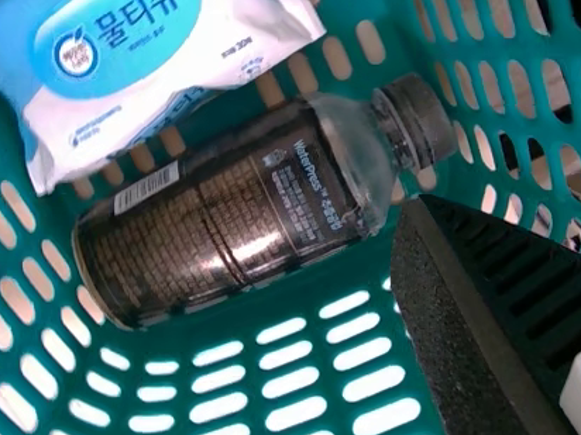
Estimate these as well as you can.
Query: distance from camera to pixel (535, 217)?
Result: 9.1 in
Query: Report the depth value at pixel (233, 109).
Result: 10.6 in
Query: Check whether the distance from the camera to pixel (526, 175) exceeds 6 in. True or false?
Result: true
